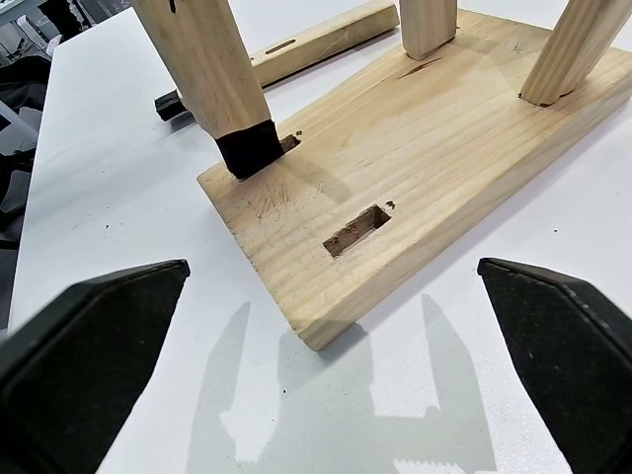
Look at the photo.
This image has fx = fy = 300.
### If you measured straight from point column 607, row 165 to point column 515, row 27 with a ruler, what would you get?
11.7 cm

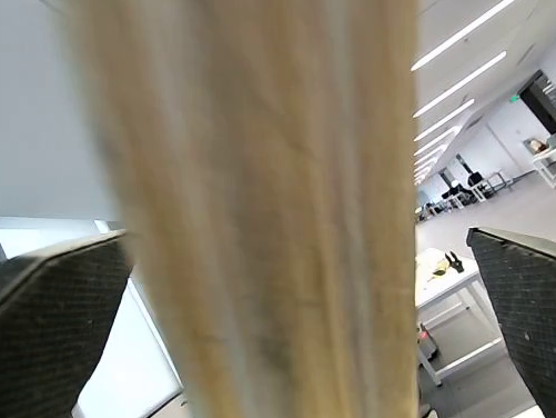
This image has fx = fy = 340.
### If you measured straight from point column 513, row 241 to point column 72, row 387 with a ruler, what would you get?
10.1 cm

